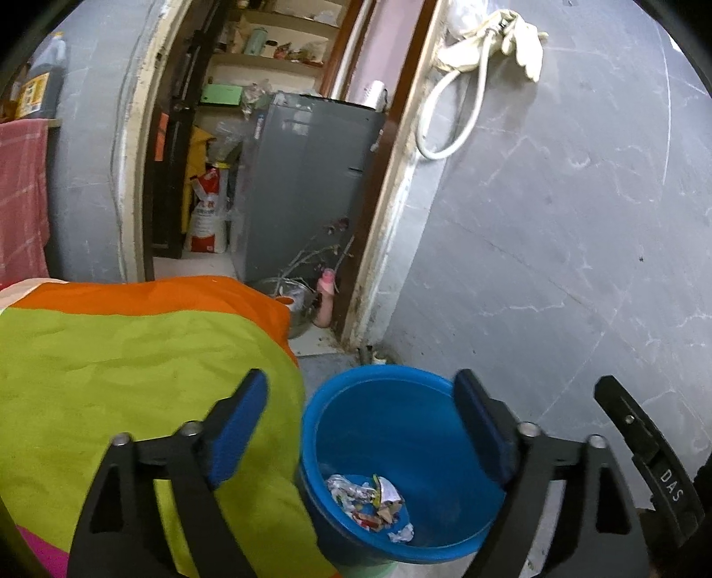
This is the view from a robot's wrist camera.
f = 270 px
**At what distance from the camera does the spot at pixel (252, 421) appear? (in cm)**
9.1 centimetres

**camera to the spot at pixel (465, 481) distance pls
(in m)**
0.304 metres

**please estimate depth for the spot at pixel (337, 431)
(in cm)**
36.1 centimetres

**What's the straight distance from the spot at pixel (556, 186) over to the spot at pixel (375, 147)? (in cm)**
68.0 centimetres

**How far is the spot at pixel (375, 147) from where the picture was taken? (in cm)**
90.3 centimetres

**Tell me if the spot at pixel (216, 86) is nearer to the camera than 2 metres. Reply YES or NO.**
YES

